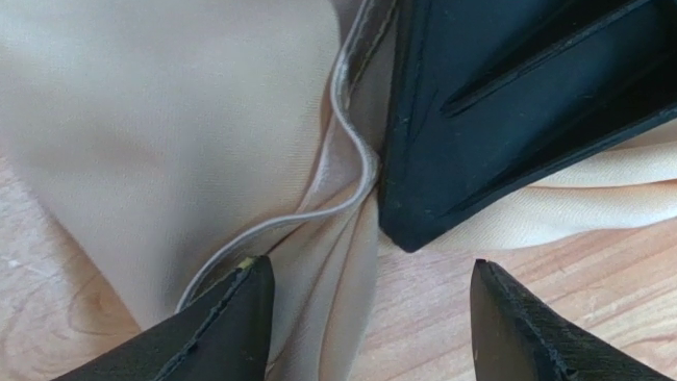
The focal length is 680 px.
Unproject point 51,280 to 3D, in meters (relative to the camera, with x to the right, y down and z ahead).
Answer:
(-0.064, 0.020, 0.155)

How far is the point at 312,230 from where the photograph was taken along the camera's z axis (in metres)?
0.164

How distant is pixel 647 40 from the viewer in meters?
0.125

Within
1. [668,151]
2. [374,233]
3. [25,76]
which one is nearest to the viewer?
[25,76]

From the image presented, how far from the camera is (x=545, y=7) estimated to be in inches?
4.90

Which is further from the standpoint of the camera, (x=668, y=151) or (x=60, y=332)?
(x=668, y=151)

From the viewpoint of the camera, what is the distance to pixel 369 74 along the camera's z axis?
167 mm

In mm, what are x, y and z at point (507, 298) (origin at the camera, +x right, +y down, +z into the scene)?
(29, 19, 116)

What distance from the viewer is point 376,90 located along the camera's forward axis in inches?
6.59

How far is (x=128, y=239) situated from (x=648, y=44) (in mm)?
116

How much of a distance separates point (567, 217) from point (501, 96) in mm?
69

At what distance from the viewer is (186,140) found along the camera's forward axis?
0.508 feet

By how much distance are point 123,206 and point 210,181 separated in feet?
0.065

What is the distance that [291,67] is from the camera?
160 millimetres

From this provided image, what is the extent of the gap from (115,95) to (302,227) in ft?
0.170

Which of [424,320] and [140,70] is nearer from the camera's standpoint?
[140,70]

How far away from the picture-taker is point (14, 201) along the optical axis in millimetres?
151

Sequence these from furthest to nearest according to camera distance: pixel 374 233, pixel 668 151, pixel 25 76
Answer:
pixel 668 151 → pixel 374 233 → pixel 25 76

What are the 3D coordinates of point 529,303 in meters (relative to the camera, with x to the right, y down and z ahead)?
(0.033, 0.019, 0.114)

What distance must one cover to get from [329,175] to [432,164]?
0.099ft

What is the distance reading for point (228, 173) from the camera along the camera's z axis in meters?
0.159

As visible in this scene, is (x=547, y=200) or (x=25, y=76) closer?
(x=25, y=76)

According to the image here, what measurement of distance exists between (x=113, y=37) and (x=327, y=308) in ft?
0.259
